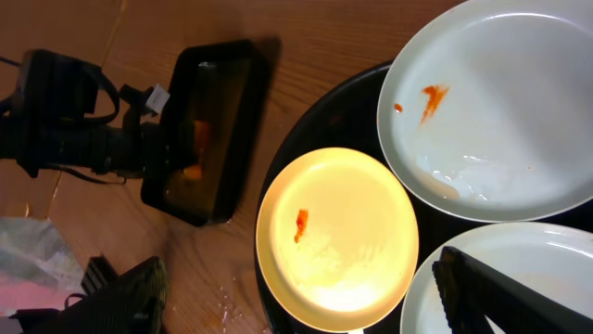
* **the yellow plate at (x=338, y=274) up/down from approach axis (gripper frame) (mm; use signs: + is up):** -162
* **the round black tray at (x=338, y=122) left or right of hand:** right
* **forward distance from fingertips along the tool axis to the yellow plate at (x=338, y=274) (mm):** 167
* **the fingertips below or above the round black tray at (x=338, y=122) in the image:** below
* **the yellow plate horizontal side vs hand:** right
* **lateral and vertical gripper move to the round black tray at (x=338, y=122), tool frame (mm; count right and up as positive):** [50, -27]
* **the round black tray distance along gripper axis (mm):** 266
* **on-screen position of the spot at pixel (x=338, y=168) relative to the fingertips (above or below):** above
